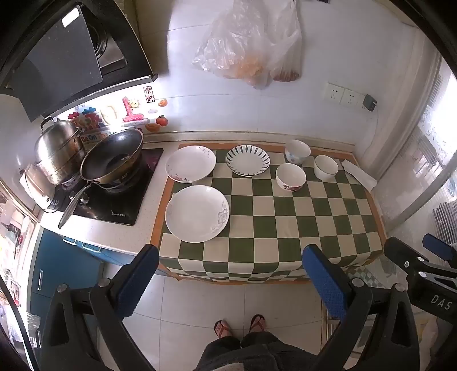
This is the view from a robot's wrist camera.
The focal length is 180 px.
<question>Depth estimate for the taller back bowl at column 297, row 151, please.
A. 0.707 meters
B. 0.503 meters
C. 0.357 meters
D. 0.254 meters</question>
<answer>A</answer>
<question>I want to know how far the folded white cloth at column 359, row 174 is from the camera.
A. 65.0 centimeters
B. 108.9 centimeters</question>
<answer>A</answer>
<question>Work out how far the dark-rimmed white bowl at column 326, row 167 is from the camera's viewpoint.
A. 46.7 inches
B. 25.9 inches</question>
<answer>B</answer>
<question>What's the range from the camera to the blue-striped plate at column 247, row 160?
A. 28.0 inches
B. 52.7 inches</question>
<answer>A</answer>
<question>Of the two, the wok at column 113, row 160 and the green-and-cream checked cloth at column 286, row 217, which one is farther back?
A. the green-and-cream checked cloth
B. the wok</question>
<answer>B</answer>
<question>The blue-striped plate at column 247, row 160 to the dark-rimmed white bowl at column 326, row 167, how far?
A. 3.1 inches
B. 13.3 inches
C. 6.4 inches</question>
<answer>B</answer>
